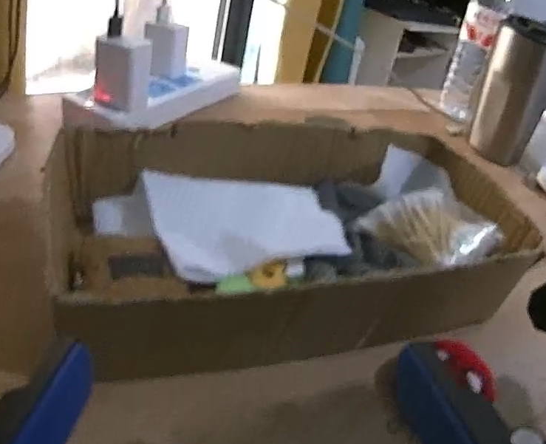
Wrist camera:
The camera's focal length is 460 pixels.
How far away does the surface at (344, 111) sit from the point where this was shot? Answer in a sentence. From where the picture was taken, the surface at (344, 111) is about 0.498 metres away.
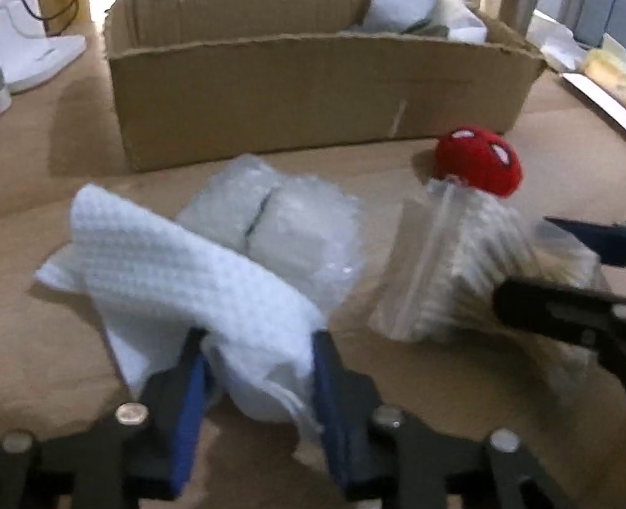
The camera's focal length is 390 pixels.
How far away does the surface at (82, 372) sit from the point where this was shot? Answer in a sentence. From where the picture was taken, the surface at (82, 372) is about 0.113 metres away.
